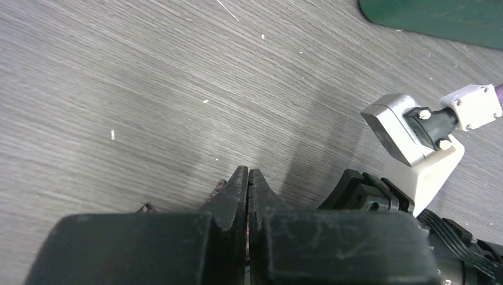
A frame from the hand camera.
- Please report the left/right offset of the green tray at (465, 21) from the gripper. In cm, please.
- 19.1 cm to the right
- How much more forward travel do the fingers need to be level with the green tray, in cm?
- 14.4 cm
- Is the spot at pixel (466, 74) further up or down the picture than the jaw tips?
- up
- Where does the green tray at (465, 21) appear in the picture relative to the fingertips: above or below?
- above
